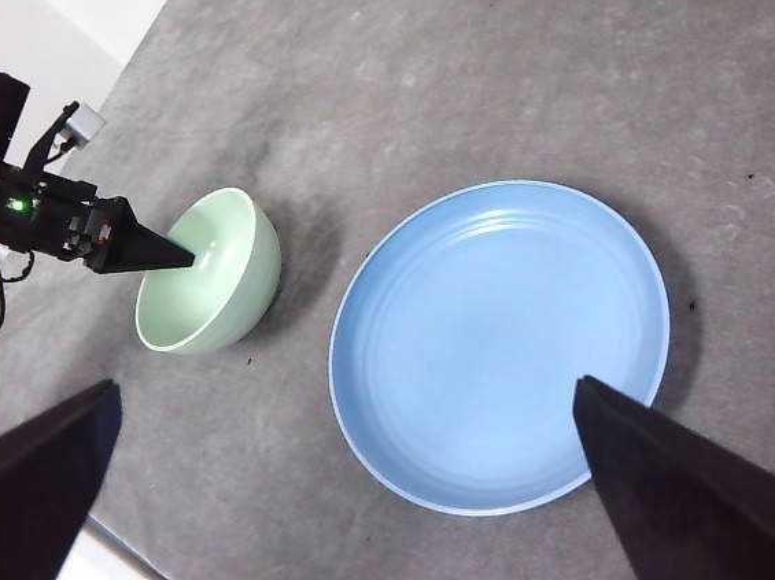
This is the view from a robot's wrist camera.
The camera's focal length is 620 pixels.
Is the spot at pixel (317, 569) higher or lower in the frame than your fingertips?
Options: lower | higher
lower

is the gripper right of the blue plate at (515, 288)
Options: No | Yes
No

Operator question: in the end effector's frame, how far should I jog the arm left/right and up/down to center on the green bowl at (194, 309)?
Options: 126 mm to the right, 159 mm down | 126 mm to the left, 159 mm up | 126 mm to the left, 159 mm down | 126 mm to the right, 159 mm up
126 mm to the left, 159 mm down

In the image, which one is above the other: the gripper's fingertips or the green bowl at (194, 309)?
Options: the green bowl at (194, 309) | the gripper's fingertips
the green bowl at (194, 309)

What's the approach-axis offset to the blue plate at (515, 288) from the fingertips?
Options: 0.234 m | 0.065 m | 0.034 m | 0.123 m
0.234 m

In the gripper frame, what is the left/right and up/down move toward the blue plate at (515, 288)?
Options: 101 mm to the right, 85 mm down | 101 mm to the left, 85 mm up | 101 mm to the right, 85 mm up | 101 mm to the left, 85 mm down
101 mm to the right, 85 mm down

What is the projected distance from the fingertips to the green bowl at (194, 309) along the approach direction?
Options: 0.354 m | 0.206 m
0.354 m

